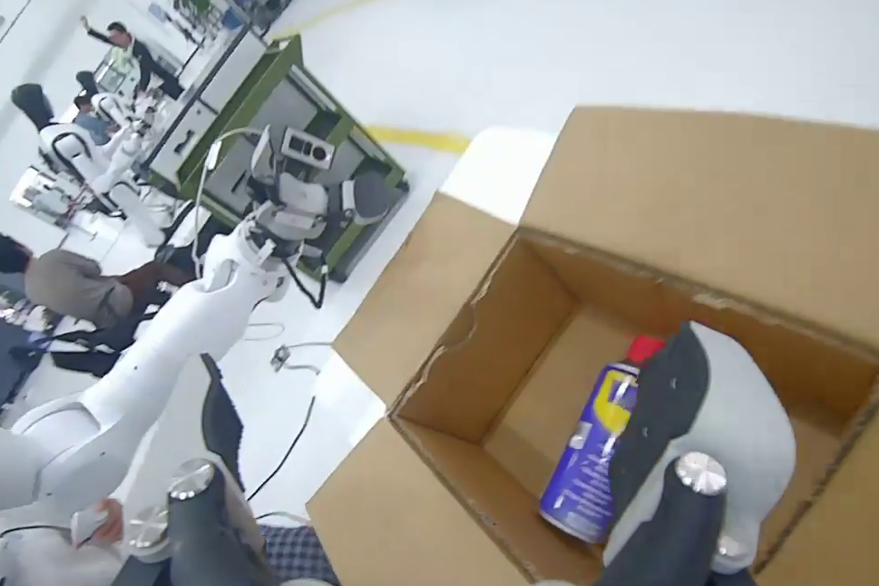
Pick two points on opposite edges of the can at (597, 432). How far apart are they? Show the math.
Real size: about 15.5 cm
Edges: (568, 534), (618, 362)
Apparent size = sqrt((618 - 568)^2 + (534 - 362)^2) = 179 px
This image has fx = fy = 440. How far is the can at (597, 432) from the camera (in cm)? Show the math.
Distance from the camera = focal length * real size / apparent size = 440 * 15.5 / 179 = 38.1 cm
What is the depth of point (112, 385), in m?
0.497
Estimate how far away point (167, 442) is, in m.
0.090
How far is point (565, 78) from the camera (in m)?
1.722
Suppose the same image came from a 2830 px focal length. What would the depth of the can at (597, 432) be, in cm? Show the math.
Distance from the camera = focal length * real size / apparent size = 2830 * 15.5 / 179 = 245.1 cm
